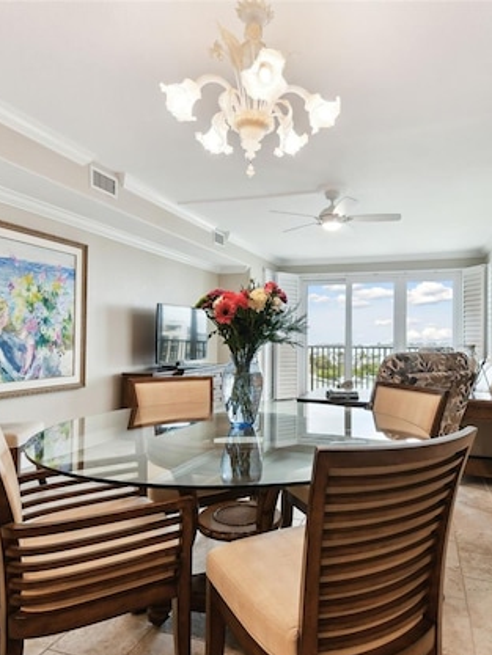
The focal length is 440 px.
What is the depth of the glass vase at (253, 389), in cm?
201.8
